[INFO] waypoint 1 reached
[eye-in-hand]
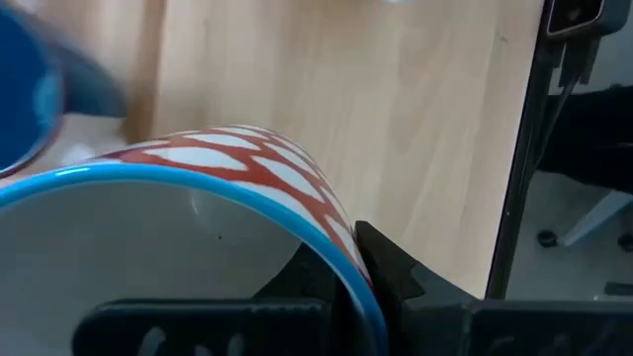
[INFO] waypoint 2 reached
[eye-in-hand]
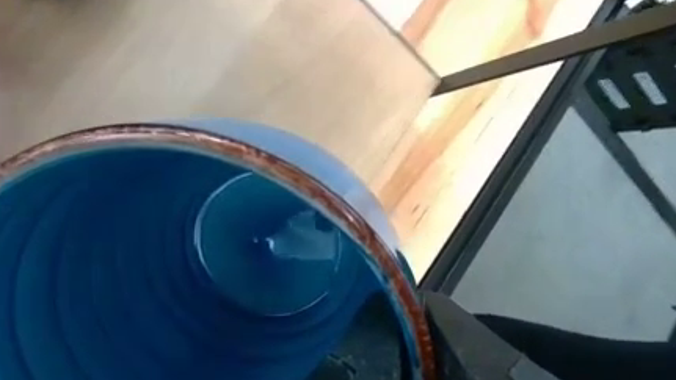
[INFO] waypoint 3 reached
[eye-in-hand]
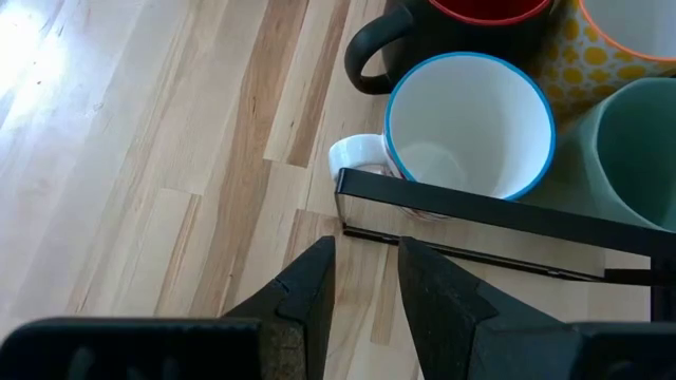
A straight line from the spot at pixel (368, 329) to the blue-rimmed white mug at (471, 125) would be 18.3 cm long.
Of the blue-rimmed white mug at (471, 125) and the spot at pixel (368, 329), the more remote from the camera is the spot at pixel (368, 329).
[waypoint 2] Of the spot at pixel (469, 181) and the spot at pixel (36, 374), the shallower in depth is the spot at pixel (36, 374).
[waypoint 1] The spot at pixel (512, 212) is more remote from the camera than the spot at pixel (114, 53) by 6.2 cm.
